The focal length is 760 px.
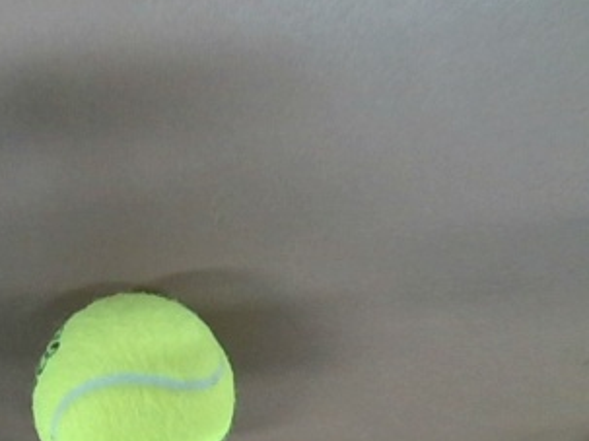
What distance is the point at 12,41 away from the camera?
0.808 feet

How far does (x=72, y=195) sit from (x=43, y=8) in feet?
0.215

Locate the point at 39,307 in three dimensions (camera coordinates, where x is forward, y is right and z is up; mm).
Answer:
(274, -96, -33)

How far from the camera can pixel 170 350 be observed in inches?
9.36

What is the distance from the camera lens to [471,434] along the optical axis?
0.992 feet

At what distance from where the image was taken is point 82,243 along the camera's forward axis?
268mm

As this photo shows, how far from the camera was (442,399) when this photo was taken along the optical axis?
29.7cm

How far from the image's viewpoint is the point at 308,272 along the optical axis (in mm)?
278

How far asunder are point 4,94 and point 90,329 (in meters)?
0.088

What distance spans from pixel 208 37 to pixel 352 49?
0.159 ft

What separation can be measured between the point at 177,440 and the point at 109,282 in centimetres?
7.1

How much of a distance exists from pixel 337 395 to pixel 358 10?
142mm

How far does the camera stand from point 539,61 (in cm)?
26.3

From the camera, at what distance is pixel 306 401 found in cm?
29.3

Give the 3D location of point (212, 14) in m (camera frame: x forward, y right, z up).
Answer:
(0.250, -0.028, 0.069)

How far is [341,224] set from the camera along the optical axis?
274 mm

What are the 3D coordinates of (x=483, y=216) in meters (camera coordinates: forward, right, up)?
(0.277, 0.066, 0.002)

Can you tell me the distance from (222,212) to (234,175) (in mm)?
14
